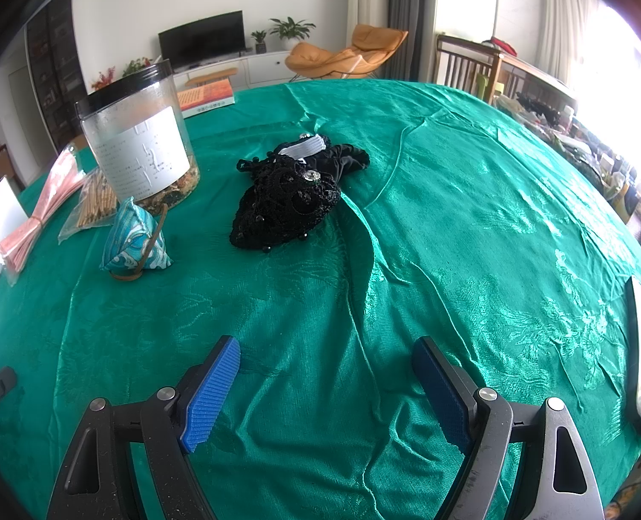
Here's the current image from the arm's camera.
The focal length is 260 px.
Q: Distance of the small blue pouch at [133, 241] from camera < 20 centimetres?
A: Yes
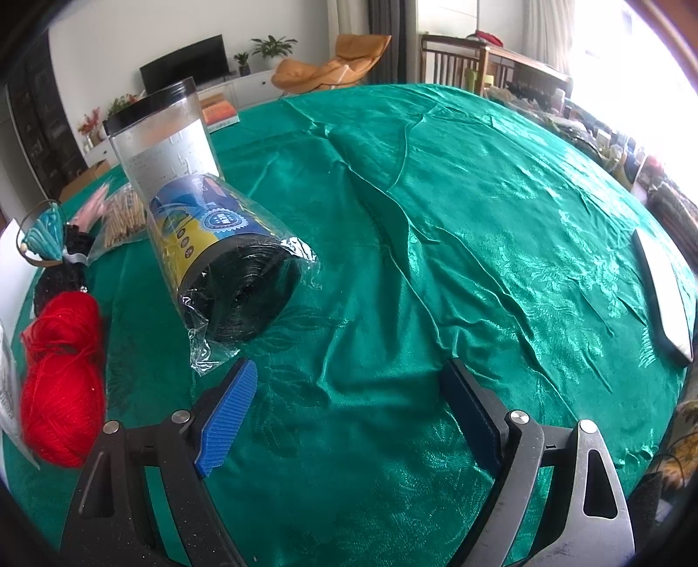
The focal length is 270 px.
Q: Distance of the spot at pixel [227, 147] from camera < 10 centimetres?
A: No
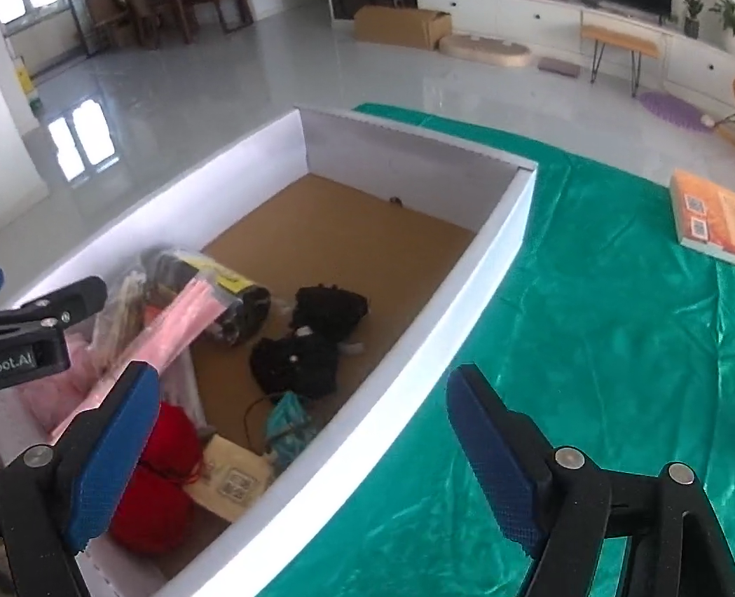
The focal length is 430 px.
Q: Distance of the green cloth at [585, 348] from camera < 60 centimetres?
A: Yes
